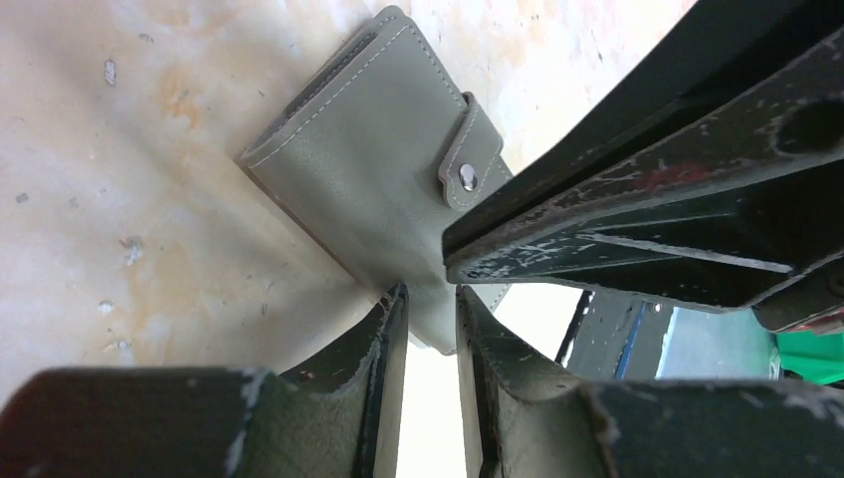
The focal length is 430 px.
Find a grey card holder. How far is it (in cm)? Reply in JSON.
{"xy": [364, 153], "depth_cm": 13.3}
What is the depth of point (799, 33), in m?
0.07
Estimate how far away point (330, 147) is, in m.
0.13
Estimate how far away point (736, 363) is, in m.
0.50
